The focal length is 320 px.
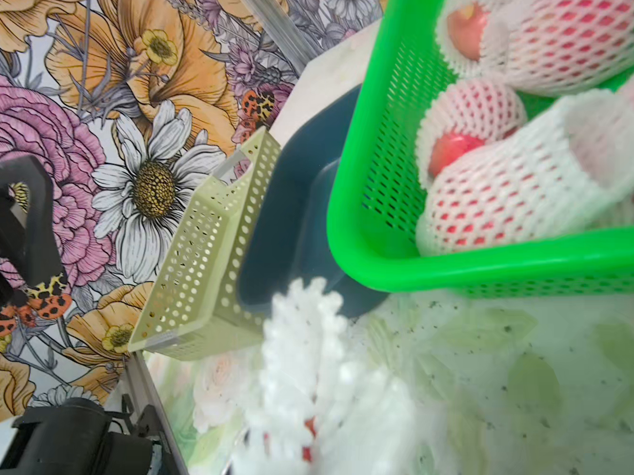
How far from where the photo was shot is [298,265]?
0.38 meters

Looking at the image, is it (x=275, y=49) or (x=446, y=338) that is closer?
(x=446, y=338)

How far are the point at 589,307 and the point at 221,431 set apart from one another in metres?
0.33

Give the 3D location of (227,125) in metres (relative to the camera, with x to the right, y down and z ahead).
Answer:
(-0.201, -0.228, 0.709)

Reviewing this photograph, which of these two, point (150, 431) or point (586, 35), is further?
point (150, 431)

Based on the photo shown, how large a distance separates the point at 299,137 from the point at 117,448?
0.40 metres

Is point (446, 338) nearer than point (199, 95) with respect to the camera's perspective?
Yes

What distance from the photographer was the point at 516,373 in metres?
0.18

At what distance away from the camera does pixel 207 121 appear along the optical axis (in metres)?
0.68

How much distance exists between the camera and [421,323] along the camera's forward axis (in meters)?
0.24

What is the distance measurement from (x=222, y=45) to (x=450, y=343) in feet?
2.34

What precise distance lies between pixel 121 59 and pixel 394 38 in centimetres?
53.5

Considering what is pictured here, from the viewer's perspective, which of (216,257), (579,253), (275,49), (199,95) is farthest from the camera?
(275,49)

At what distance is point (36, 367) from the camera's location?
0.53 m

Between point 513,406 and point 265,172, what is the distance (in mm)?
351

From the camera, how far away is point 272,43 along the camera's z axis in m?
0.76

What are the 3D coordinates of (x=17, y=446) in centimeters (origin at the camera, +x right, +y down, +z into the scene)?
(-28.8, 18.7, 28.0)

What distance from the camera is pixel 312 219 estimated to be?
1.333ft

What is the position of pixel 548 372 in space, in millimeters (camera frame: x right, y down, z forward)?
(125, 69, 176)

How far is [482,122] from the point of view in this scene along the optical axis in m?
0.21

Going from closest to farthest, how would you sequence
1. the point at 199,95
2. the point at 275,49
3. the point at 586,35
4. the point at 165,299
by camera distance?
the point at 586,35 → the point at 165,299 → the point at 199,95 → the point at 275,49

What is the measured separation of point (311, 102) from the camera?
2.009 ft

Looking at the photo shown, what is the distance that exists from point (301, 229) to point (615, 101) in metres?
0.31
